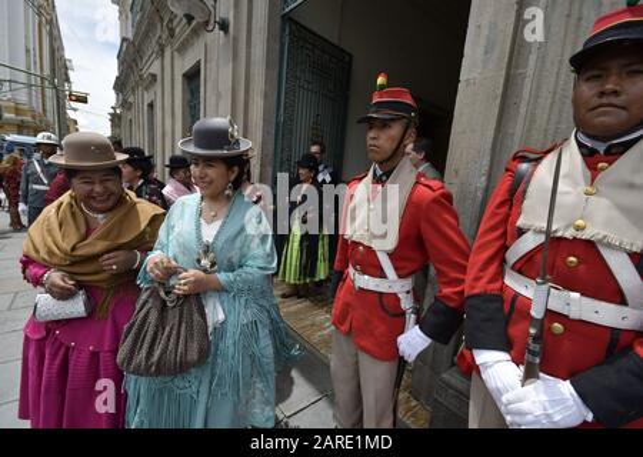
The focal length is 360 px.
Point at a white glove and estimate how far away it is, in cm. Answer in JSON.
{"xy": [545, 406], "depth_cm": 84.0}
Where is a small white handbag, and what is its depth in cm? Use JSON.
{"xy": [62, 307], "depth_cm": 129.0}
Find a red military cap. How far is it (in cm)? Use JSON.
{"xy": [390, 103], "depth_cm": 128.0}
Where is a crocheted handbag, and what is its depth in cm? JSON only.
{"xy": [165, 334], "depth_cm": 125.6}
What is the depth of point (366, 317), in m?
1.33
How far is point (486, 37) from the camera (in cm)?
143.5
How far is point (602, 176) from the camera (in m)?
0.85
